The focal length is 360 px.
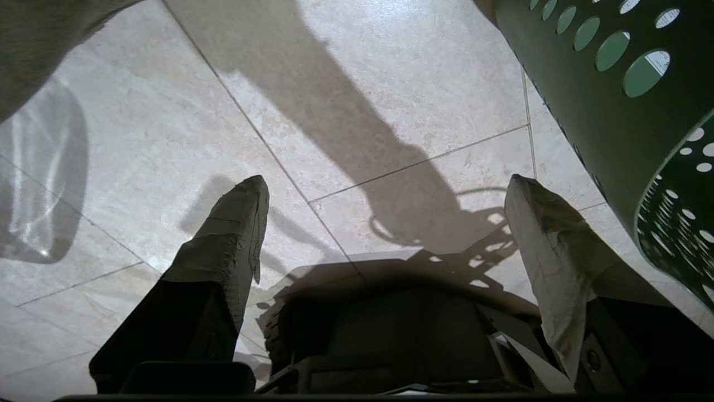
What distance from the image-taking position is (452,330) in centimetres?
62.0

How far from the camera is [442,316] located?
25.43 inches

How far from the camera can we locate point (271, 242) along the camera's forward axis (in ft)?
2.004
